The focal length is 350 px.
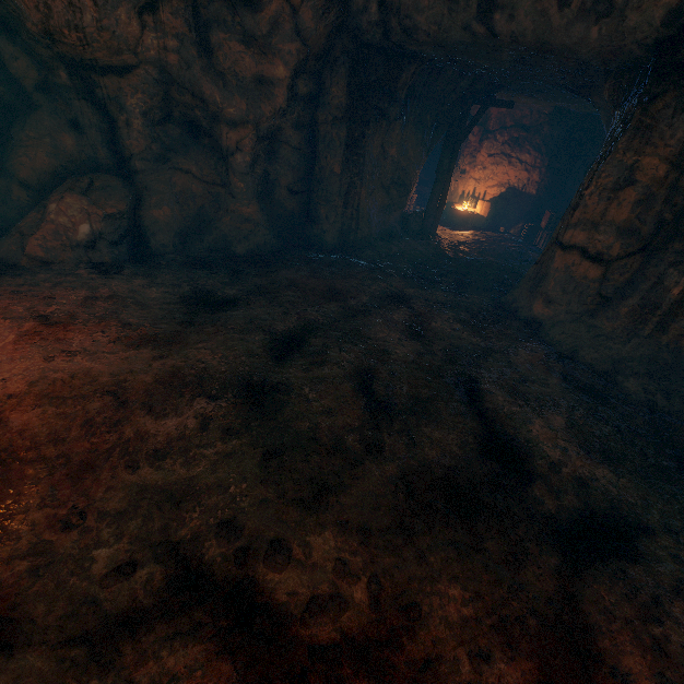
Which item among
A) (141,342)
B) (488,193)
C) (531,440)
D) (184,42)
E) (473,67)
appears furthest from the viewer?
(488,193)

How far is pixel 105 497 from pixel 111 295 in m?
3.89

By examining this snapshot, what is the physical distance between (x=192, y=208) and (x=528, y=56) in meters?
7.54

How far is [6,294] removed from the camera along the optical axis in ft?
17.2

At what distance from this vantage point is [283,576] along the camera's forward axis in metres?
2.51

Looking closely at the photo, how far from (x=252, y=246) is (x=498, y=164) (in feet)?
39.9

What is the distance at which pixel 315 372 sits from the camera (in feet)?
15.1

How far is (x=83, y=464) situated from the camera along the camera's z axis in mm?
3057

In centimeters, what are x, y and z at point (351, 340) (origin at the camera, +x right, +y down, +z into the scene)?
(15, -3, 545)

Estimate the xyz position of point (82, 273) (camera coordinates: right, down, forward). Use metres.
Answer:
(-4.49, -1.18, 6.03)

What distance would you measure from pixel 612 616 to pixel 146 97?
32.6 feet

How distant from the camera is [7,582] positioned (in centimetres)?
230

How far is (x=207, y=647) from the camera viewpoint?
7.13 feet

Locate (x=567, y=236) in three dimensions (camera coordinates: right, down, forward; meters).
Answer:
(3.97, -1.85, 6.15)

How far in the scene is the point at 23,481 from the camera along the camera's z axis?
2.86 m

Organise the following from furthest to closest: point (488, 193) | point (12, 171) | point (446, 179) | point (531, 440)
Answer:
1. point (488, 193)
2. point (446, 179)
3. point (12, 171)
4. point (531, 440)

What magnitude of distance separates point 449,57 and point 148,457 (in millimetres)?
9551

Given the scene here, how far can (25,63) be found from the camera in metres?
6.52

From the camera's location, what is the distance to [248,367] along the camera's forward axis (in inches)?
177

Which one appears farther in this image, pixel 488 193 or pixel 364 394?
pixel 488 193

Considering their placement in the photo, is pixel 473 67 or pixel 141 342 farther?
pixel 473 67

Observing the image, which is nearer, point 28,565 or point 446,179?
point 28,565

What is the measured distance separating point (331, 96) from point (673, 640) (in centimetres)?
989
